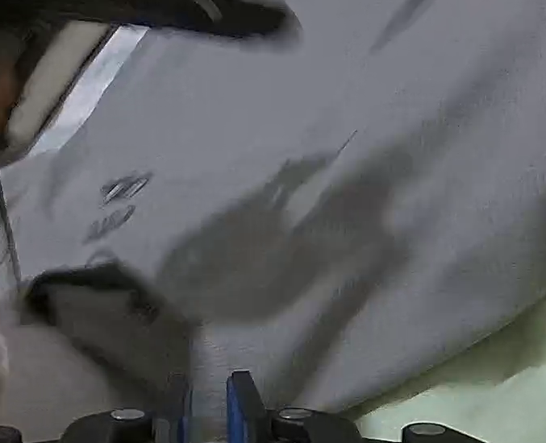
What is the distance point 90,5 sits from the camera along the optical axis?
0.578ft

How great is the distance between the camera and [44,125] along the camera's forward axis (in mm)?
733

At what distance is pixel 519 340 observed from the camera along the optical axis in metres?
0.228

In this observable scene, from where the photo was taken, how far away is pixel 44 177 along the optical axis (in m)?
0.605

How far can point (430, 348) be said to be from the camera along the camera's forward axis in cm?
23.9

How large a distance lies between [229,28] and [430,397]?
16.6 centimetres

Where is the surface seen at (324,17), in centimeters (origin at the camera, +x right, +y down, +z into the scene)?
(4.6, -17.2, 48.6)

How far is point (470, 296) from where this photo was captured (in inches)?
9.37

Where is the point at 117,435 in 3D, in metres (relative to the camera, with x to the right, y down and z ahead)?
(-0.023, 0.032, 0.085)

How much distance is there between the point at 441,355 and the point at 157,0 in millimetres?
174

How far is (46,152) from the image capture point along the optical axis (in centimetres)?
65.6

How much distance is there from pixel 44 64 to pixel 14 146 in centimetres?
12.0

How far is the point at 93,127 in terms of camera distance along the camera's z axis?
2.018ft

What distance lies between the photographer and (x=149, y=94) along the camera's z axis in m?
0.579

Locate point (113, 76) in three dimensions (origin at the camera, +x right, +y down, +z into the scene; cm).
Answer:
(-18.7, -17.4, 68.3)
